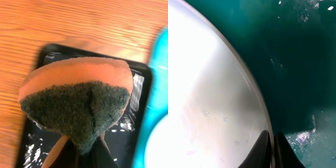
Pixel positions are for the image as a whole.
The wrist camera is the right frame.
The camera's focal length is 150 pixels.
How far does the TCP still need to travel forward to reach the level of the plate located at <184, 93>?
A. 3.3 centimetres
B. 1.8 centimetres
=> B.
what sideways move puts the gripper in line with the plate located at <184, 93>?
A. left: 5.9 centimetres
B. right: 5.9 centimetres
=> A.
